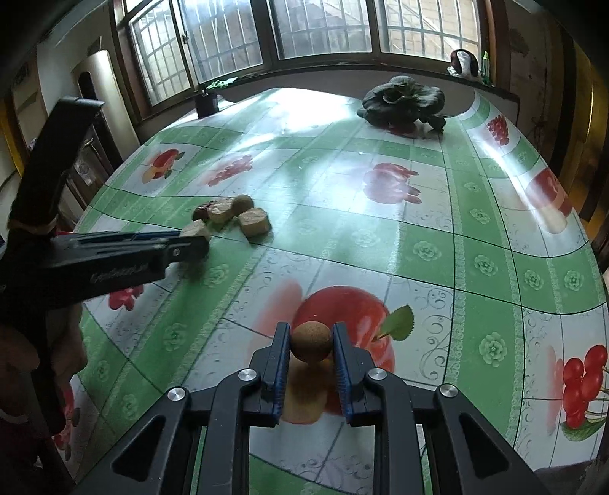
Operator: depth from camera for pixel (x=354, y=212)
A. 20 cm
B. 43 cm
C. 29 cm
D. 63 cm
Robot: A
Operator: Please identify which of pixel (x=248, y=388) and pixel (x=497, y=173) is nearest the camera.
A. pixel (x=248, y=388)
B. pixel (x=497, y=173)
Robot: A
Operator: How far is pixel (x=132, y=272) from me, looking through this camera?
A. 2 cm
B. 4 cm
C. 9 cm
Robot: C
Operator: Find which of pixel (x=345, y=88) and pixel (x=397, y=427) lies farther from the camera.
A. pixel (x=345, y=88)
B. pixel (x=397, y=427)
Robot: A
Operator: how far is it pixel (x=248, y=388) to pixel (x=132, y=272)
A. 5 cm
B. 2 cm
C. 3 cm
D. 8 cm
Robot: D
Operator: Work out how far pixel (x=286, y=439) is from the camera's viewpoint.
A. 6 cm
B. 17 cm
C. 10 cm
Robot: C
